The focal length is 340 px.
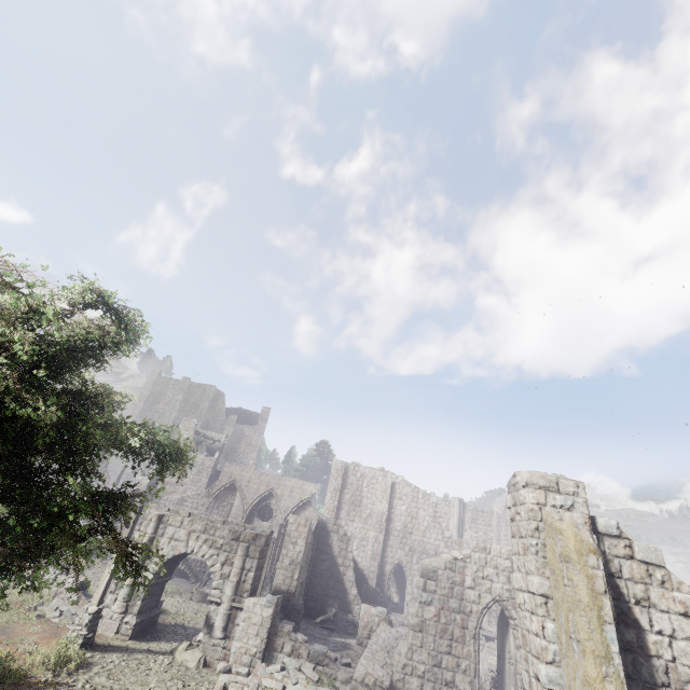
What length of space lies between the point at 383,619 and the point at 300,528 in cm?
626

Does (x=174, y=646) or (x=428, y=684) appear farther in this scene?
(x=174, y=646)

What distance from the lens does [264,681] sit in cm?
1295

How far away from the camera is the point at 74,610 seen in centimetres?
1478

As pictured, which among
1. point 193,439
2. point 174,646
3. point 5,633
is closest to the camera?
point 5,633

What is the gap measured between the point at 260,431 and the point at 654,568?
2166 inches

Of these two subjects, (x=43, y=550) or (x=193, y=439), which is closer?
(x=43, y=550)

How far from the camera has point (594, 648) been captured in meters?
5.99

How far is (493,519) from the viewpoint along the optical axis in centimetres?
4181

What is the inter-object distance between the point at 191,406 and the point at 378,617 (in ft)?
155

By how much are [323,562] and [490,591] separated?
42.9 feet

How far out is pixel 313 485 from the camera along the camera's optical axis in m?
36.1

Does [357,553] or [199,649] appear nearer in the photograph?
[199,649]

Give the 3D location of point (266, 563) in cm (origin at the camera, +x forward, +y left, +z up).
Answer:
(2034, 461, -1287)

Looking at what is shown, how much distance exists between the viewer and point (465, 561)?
15.4 meters

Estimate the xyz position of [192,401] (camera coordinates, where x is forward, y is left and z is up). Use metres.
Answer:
(57.00, 25.20, -9.35)

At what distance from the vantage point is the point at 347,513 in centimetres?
3469

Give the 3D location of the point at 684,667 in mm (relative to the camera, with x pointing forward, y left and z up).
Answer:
(6730, -6615, -6299)

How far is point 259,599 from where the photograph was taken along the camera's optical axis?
15.0 metres

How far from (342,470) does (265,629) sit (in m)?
22.2

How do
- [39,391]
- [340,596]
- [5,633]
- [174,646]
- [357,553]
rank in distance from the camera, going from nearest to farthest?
[39,391] < [5,633] < [174,646] < [340,596] < [357,553]

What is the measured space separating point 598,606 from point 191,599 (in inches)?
987

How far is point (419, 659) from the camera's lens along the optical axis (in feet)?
45.5
